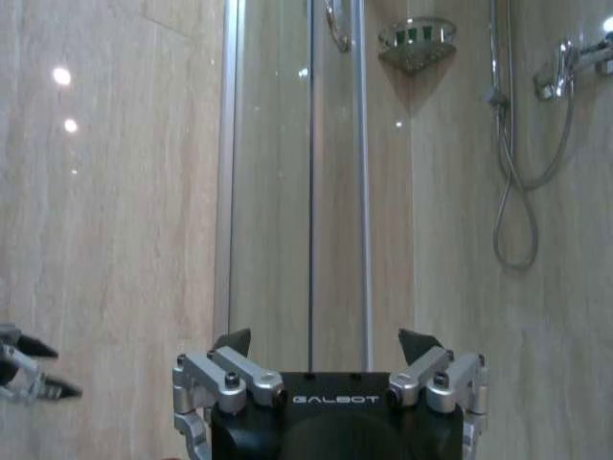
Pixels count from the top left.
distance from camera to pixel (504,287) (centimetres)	103
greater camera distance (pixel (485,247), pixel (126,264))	pixel (485,247)
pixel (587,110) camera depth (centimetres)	90
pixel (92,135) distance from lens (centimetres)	69
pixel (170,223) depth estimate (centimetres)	78
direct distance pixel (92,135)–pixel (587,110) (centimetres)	132
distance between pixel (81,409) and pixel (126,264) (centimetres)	24
